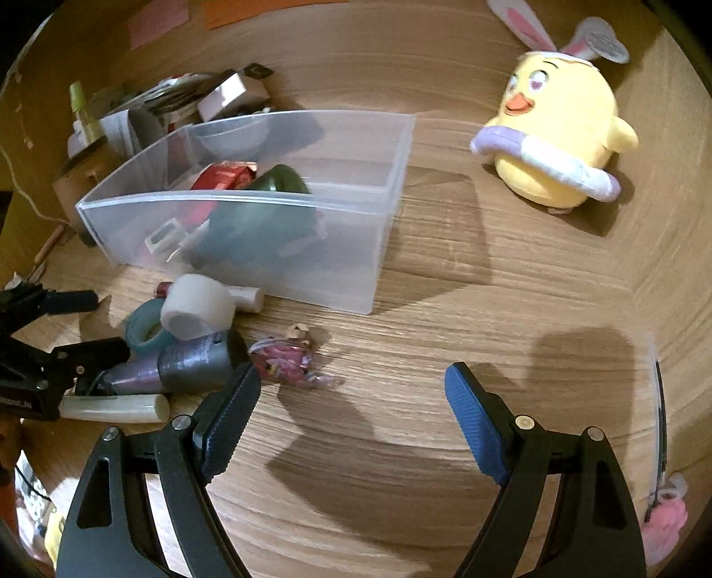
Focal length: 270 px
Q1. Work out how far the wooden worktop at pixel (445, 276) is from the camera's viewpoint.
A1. 6.8 in

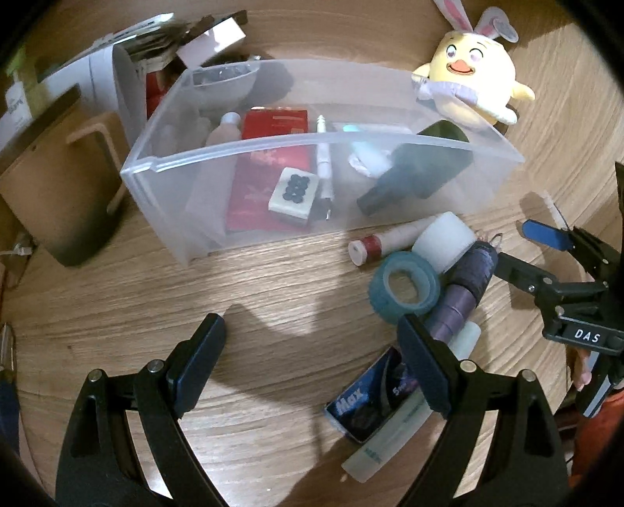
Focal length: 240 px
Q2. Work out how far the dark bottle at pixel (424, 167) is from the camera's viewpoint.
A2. 4.6 in

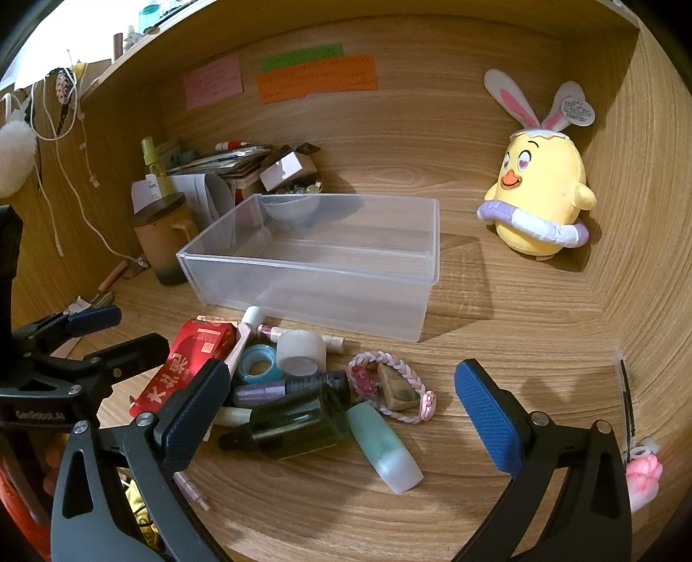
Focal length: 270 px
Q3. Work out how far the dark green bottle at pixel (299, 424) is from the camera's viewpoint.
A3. 5.6 in

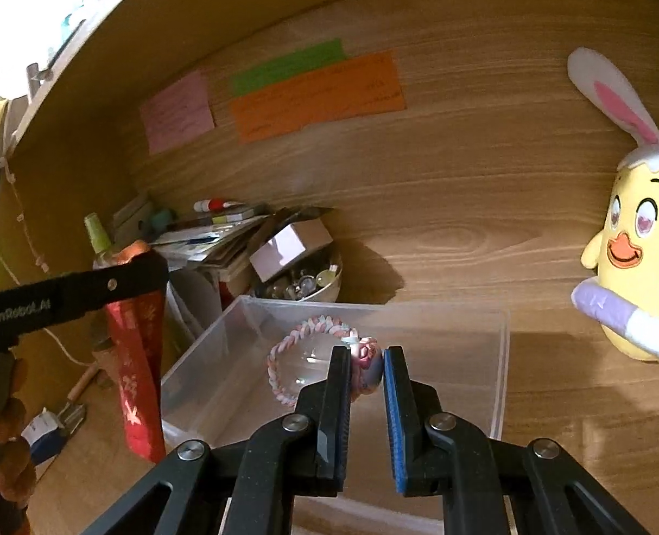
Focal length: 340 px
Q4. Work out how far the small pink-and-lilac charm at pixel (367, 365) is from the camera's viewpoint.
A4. 4.5 in

